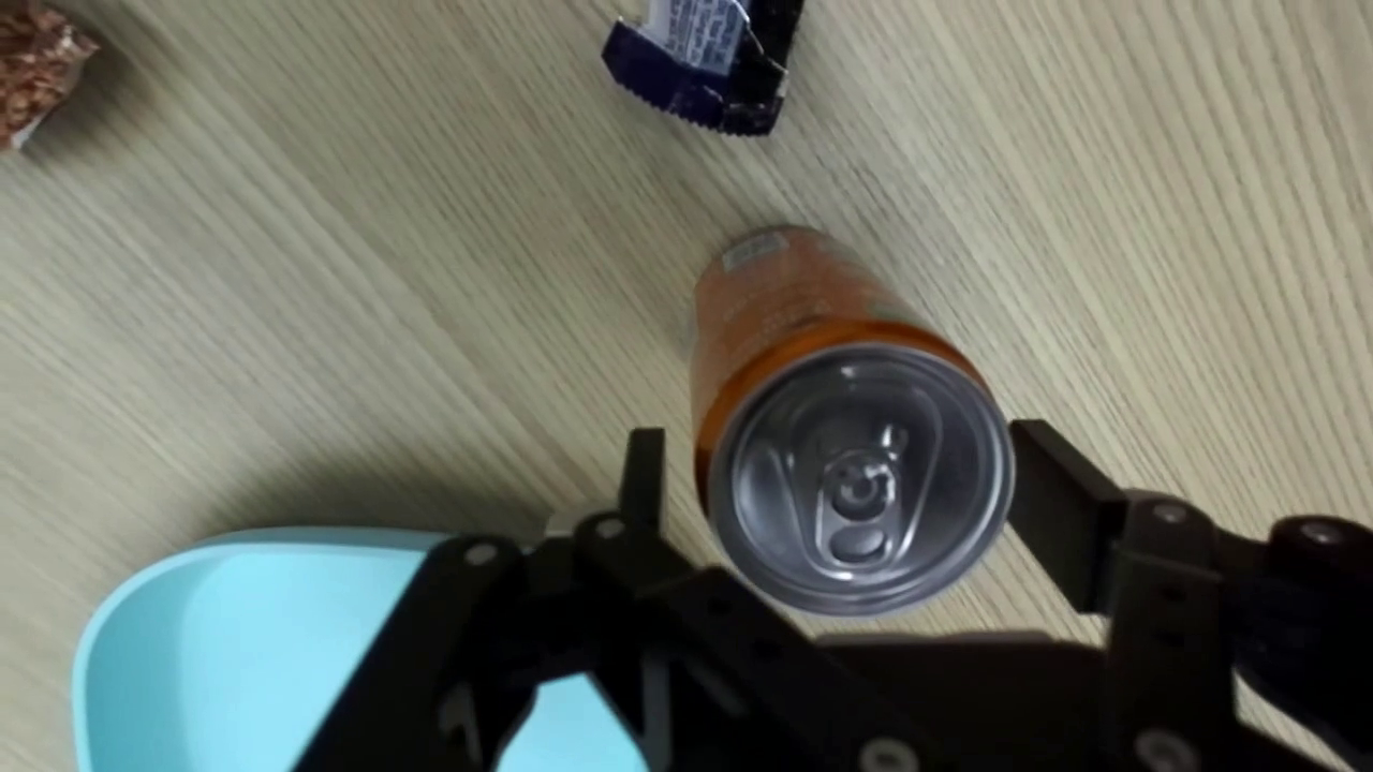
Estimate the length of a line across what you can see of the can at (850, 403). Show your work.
Real span: about 5.4 cm
Endpoints: (720, 544), (927, 322)
Apparent span = sqrt((927 - 720)^2 + (544 - 322)^2) = 304 px
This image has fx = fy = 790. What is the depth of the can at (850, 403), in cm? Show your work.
Distance from the camera = focal length * real span / apparent span = 790 * 5.4 / 304 = 14.0 cm
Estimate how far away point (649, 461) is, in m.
0.144
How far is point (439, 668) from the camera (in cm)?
9.1
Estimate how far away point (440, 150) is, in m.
0.212
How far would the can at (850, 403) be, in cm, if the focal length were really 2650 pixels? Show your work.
Distance from the camera = focal length * real span / apparent span = 2650 * 5.4 / 304 = 47.1 cm
